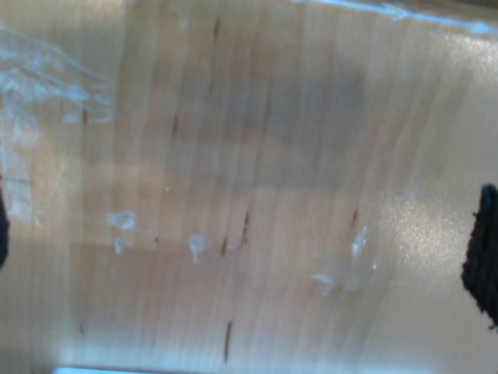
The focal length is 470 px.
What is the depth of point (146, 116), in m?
0.11
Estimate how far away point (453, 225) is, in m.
0.13
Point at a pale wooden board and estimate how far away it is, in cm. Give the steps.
Pixel: (317, 114)
Edges: (31, 186), (479, 186)
Apparent span = 479 - 31 = 448 px
Physical span: about 11.2 cm
Distance from the camera = focal length * physical span / apparent span = 470 * 11.2 / 448 = 11.8 cm
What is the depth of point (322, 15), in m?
0.10
